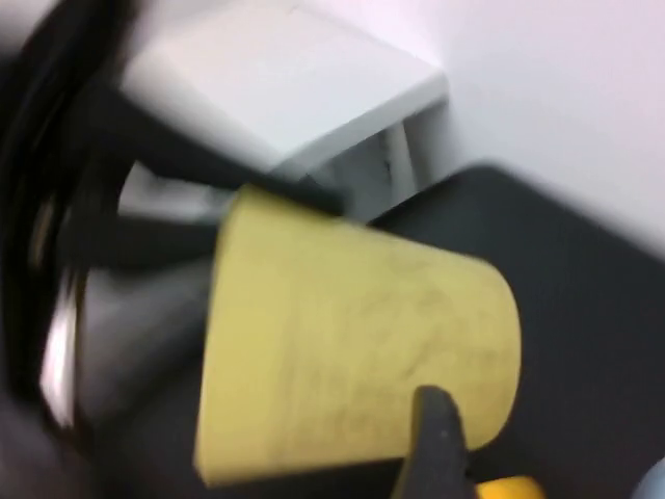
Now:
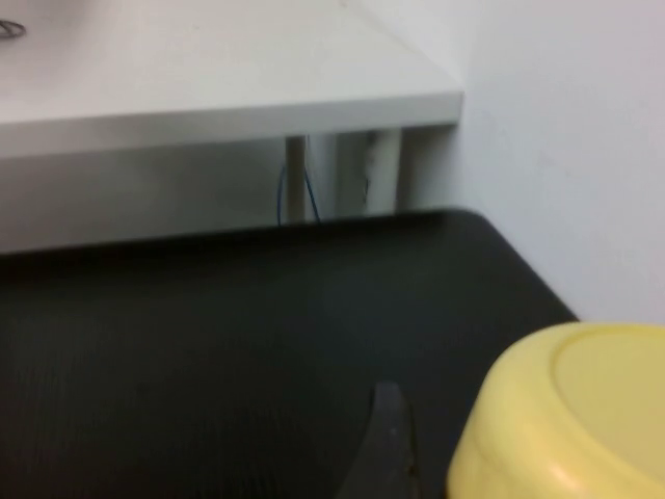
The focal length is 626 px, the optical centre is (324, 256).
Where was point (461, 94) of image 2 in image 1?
[443, 73]
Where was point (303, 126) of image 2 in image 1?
[337, 152]
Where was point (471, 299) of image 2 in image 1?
[520, 232]
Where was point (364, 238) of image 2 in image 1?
[420, 217]
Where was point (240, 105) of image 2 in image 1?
[290, 158]
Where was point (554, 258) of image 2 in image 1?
[565, 179]
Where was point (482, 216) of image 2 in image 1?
[494, 163]
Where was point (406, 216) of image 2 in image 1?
[440, 186]
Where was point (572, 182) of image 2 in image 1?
[560, 125]
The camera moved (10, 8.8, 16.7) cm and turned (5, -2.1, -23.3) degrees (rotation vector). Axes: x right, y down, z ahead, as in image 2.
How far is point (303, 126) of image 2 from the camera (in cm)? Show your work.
Match in image 1: (337, 152)
Lens distortion: small
With the camera's turn undone = (337, 152) rotated by (-5, 2.1, 23.3) degrees = (388, 224)
Shift in y = 224 - 126 = 98 px
Pixels from centre = 224 - 256 = -32 px
Depth = (focal length * move down - pixels from centre * move ahead) / shift = (626 * 8.8 - (-32) * 16.7) / 98 = (5508.8 - (-534.4)) / 98 = 6043.2 / 98 = 61.7 cm
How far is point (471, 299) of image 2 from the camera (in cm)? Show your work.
Match in image 1: (520, 232)
Lens distortion: small
With the camera's turn undone = (520, 232) rotated by (-5, 2.1, 23.3) degrees = (528, 371)
Shift in y = 371 - 299 = 72 px
Pixels from centre = 371 - 256 = 115 px
Depth = (focal length * move down - pixels from centre * move ahead) / shift = (626 * 8.8 - 115 * 16.7) / 72 = (5508.8 - 1920.5) / 72 = 3588.3 / 72 = 49.8 cm
